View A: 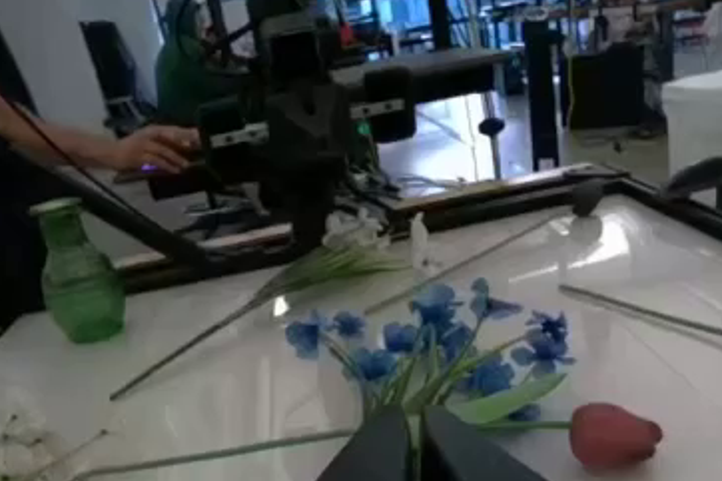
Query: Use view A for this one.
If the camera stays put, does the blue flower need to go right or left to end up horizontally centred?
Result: left
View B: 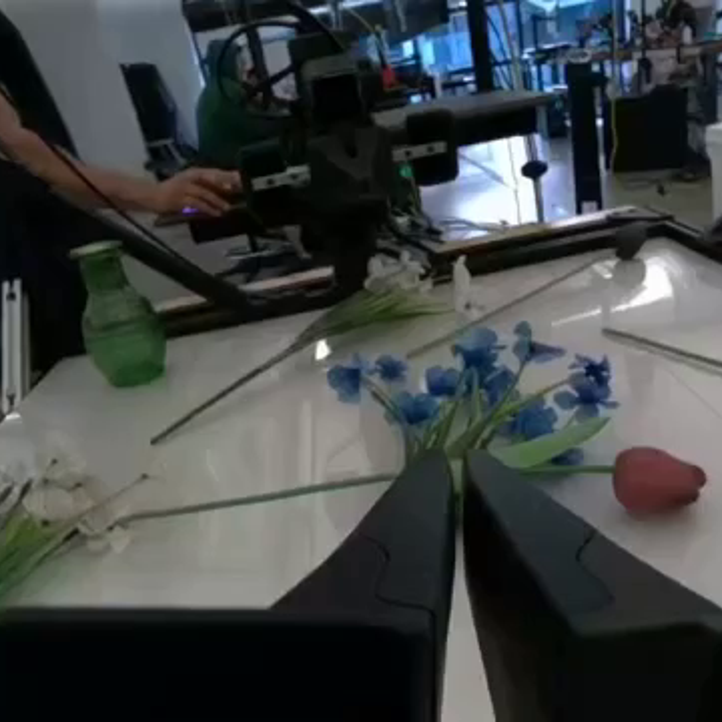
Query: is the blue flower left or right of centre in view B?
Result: right
